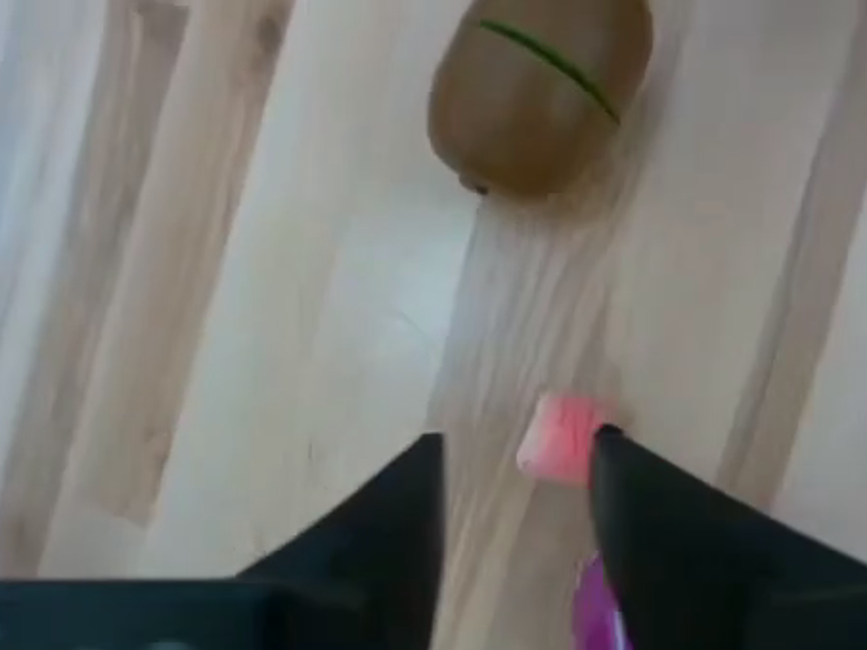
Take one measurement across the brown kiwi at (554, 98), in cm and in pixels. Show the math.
Real size ≈ 5.1 cm
Edges: (431, 98), (632, 98)
Size in the image = 632 - 431 = 201 px
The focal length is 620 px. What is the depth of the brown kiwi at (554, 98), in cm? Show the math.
Depth = focal length · real size / size in the image = 620 · 5.1 / 201 = 15.7 cm
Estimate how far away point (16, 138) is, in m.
0.25
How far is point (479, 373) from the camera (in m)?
0.19
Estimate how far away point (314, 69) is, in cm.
21.2
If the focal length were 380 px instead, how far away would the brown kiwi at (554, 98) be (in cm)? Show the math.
Depth = focal length · real size / size in the image = 380 · 5.1 / 201 = 9.6 cm
